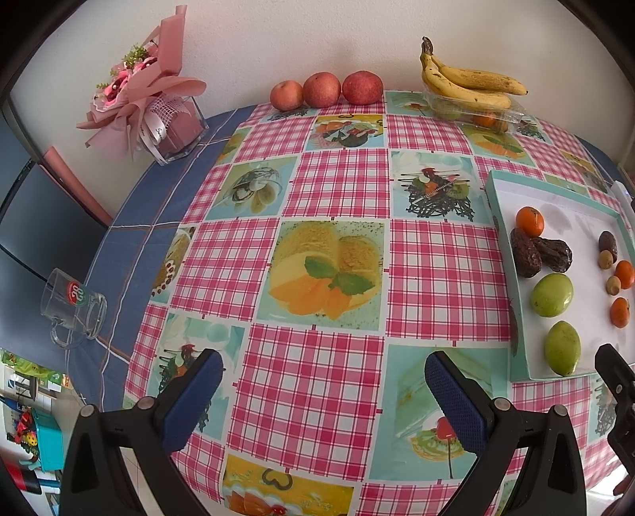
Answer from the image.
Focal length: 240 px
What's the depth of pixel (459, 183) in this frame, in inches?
9.9 in.

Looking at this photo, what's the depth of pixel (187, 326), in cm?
23.9 cm.

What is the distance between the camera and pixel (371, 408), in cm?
17.0 cm.

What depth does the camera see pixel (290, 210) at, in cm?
27.8 cm.

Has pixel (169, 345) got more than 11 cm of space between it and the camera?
Yep.

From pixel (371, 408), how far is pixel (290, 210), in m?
0.225 m.

